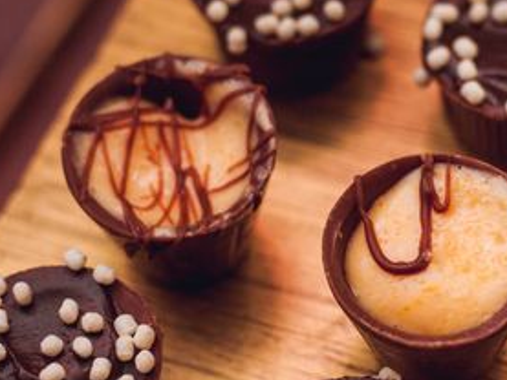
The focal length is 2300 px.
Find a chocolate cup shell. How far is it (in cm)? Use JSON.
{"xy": [174, 249], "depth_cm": 40.1}
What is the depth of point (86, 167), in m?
0.41
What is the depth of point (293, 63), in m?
0.43
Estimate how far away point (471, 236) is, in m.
0.40
